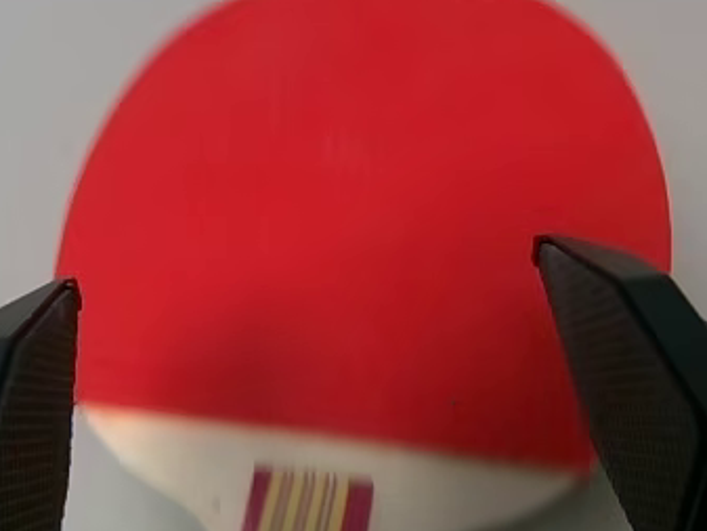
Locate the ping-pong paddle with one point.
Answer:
[363,204]

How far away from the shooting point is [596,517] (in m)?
0.197

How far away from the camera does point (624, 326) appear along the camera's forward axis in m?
0.103

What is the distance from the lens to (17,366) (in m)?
0.100

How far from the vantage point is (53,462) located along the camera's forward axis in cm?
11.1

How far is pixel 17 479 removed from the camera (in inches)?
3.76

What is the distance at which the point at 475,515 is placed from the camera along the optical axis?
19.2 centimetres

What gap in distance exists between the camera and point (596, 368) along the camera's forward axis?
0.112m

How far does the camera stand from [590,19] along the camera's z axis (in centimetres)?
25.0
